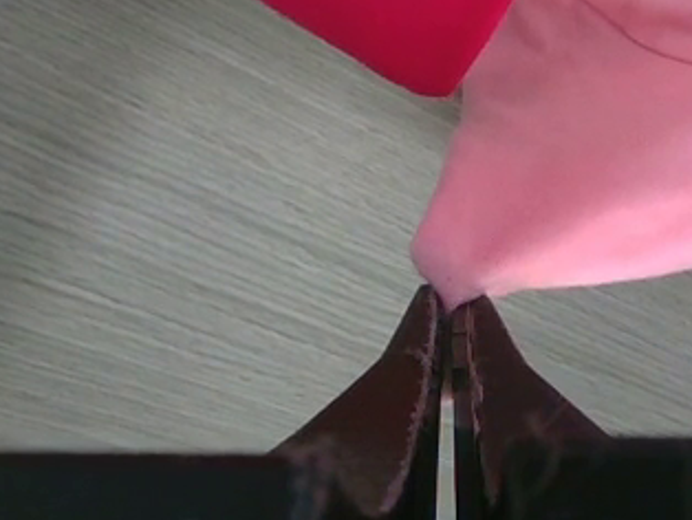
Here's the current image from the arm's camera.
<question>What is the depth value of pixel [589, 206]? No need to be exact. Tell me briefly.</question>
<answer>Estimated at 229 mm.</answer>
<question>the depth at pixel [452, 329]? No need to be exact. Tell me briefly.</question>
<answer>The depth is 120 mm.</answer>
<question>Please compare pixel [483, 333] and pixel [239, 415] and say which is nearer to the camera. Tell me briefly.</question>
<answer>Pixel [483, 333] is nearer.</answer>
